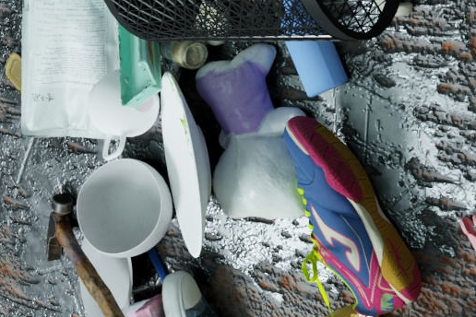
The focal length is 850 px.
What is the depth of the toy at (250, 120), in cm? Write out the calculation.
Opposite edges: (251, 45), (281, 219)
True size ≈ 20.9 cm
Size in pixels = √((281 − 251)² + (219 − 45)²) = 177 px
Distance = focal length × true size / size in pixels = 850 × 20.9 / 177 = 100.4 cm
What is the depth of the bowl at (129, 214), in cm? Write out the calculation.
Opposite edges: (124, 158), (124, 257)
True size ≈ 13.6 cm
Size in pixels = 257 − 158 = 99 px
Distance = focal length × true size / size in pixels = 850 × 13.6 / 99 = 116.8 cm
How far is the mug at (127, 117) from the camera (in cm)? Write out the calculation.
Opposite edges: (100, 153), (159, 100)
True size ≈ 10.3 cm
Size in pixels = √((159 − 100)² + (153 − 100)²) = 79 px
Distance = focal length × true size / size in pixels = 850 × 10.3 / 79 = 110.8 cm
